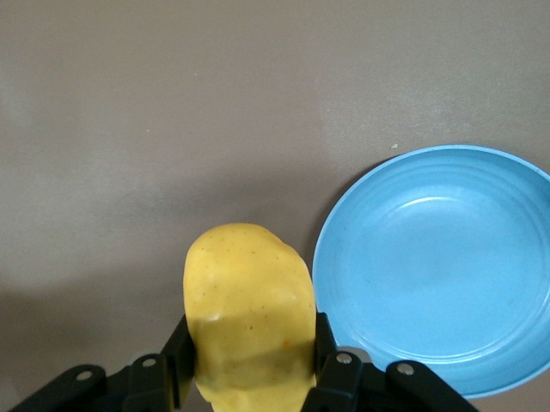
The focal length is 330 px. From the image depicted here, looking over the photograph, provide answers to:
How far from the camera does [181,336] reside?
134 mm

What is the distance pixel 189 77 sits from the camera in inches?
10.85

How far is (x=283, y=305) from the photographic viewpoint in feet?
0.432

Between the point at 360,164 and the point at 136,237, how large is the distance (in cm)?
21.0

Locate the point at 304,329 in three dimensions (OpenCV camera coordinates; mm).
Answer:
(11, 49, 134)

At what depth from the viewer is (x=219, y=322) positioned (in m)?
0.129

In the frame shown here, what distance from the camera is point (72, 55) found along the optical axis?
288 mm

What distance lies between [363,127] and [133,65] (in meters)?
0.199

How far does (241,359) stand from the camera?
0.128 meters

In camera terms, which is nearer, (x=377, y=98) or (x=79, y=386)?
(x=79, y=386)

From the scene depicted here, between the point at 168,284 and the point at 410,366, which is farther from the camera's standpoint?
the point at 168,284

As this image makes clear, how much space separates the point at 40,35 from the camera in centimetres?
29.0

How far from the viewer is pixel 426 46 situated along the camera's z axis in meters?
0.244

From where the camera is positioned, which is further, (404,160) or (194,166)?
(194,166)

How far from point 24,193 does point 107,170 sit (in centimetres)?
9.4

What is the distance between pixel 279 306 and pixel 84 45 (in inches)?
11.41

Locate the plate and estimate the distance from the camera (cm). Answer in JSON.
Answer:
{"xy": [438, 267], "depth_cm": 26.2}

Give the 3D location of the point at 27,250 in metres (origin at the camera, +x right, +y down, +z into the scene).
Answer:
(-0.247, 0.043, 0.326)
